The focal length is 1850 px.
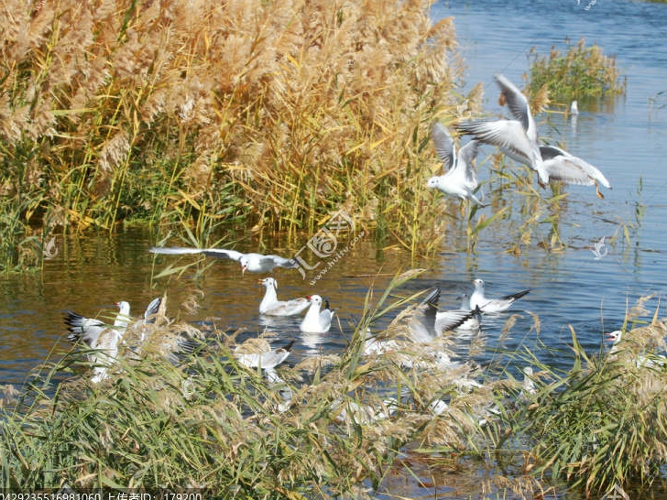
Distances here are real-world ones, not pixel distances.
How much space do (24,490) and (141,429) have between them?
51 cm

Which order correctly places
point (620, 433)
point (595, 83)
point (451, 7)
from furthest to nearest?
point (451, 7) > point (595, 83) > point (620, 433)

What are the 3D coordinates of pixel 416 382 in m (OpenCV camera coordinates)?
(0.41, 0.66, 9.17)

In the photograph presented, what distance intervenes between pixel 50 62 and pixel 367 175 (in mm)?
3665

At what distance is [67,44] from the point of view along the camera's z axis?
16956 mm

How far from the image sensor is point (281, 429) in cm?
758

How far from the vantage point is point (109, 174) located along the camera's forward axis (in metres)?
18.2

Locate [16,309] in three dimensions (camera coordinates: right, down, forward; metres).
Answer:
(-2.46, 0.47, 14.30)

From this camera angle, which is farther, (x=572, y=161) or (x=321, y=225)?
(x=321, y=225)

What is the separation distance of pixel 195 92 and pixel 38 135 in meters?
2.11

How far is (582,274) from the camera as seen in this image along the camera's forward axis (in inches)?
705

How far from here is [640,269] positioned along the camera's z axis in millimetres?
18106

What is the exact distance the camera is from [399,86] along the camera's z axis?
19.3 m

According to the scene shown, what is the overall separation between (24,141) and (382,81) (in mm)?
4129

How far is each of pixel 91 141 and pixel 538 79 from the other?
79.4 ft

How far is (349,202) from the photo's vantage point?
1848 centimetres

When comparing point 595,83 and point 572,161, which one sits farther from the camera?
point 595,83

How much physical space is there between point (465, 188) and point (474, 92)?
2378mm

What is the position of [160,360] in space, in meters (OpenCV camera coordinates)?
(-0.76, 0.48, 8.09)

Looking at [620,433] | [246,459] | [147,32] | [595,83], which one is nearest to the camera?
[246,459]

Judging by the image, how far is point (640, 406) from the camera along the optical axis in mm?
8874

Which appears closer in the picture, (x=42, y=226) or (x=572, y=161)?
(x=572, y=161)

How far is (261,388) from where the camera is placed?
8.09 metres
